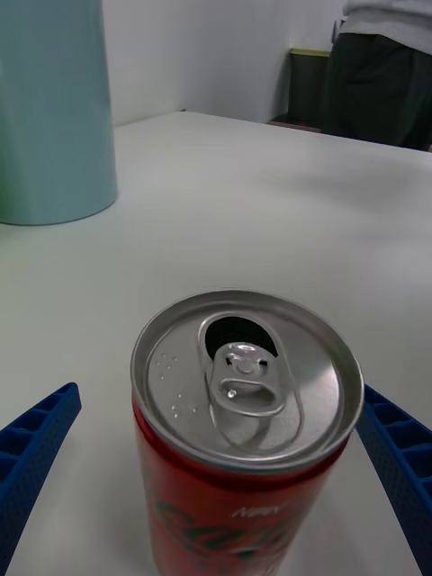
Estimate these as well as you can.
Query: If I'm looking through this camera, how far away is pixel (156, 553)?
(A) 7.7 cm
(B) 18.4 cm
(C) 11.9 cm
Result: (C)
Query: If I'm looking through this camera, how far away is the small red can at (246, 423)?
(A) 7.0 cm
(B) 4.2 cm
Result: (A)
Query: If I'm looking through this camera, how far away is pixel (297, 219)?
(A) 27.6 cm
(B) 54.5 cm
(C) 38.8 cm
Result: (C)
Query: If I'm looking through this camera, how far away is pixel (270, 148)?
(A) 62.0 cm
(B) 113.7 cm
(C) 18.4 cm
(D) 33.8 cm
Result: (A)
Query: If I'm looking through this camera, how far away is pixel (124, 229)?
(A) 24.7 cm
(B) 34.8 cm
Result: (B)
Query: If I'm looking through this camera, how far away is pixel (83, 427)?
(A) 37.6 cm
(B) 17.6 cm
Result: (B)
